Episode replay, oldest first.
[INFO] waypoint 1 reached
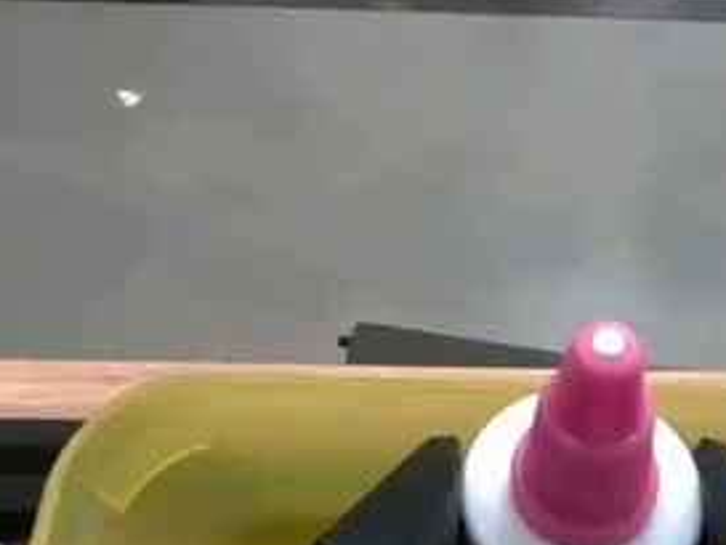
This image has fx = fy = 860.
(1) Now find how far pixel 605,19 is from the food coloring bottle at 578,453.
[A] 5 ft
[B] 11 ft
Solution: A
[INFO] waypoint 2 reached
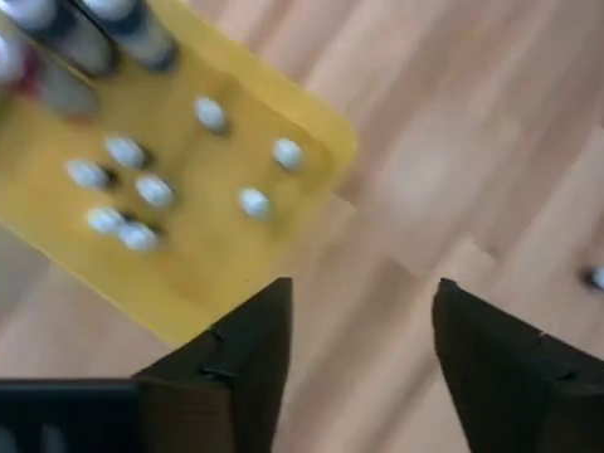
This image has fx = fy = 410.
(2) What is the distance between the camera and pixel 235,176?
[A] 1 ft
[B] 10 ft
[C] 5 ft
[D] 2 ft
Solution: A
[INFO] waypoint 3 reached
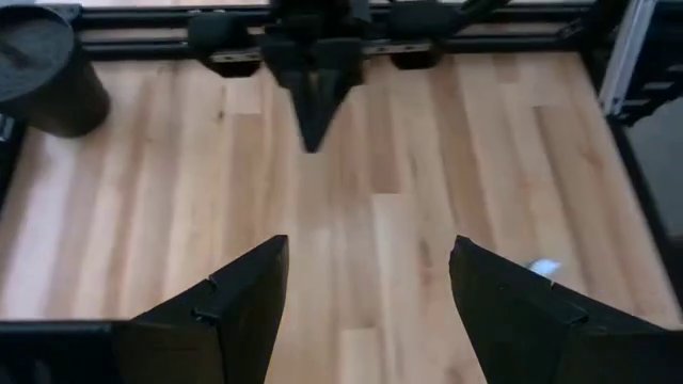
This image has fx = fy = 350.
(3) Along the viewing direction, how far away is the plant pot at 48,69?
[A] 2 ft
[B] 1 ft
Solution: B
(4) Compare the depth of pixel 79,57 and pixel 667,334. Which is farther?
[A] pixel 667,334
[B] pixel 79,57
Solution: B
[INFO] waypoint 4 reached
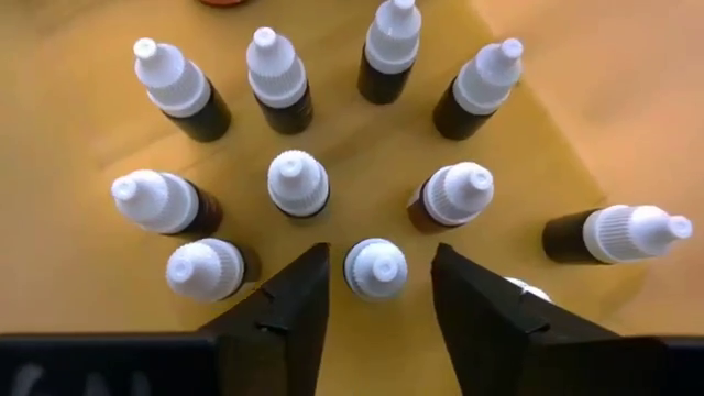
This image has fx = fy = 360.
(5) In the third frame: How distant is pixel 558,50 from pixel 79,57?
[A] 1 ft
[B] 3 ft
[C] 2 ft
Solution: C
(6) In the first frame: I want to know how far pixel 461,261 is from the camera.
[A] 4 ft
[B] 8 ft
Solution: A
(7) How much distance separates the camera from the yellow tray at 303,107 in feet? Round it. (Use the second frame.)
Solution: 1 ft
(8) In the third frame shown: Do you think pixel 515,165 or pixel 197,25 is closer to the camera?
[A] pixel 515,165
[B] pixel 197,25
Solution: B
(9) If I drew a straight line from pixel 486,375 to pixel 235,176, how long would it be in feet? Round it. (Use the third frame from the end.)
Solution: 1 ft
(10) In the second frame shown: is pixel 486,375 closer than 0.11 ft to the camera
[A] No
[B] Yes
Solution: A
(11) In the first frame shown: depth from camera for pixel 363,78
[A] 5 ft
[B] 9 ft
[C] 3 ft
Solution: A
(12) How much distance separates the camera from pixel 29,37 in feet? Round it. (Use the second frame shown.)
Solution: 1 ft
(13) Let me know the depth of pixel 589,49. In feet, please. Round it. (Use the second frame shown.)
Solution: 1 ft
